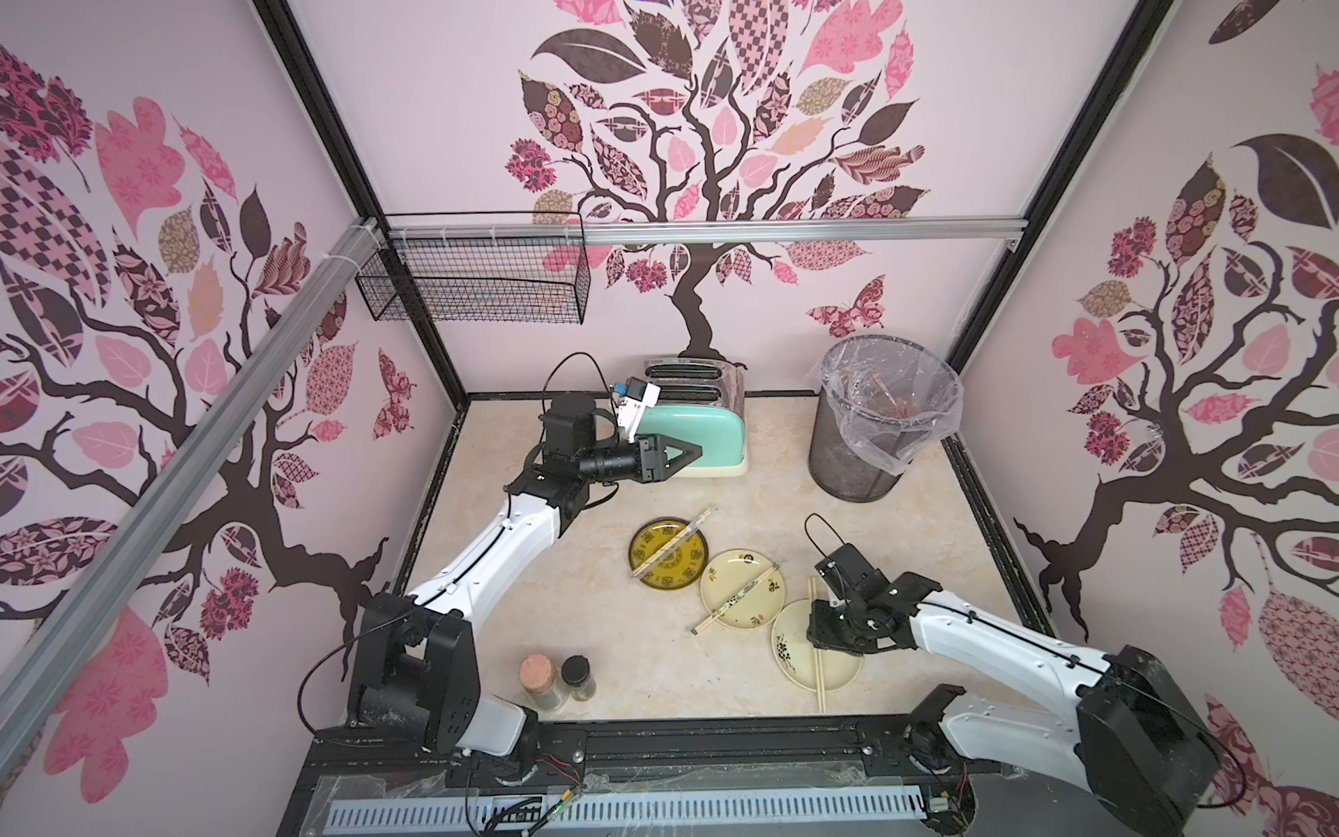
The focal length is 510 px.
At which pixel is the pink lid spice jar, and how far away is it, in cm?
(537, 671), 72.9 cm
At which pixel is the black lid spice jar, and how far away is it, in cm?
(576, 673), 73.3 cm
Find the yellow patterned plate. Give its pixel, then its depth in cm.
(683, 568), 95.0 cm
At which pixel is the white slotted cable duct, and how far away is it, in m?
(897, 801), 0.720 m
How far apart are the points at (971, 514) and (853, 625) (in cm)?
48.4
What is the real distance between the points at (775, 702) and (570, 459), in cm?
51.8
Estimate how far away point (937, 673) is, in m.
0.836
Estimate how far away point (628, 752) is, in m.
0.766
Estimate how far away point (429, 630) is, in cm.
42.4
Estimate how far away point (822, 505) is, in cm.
105.0
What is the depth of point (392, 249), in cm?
93.0
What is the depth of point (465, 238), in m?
0.922
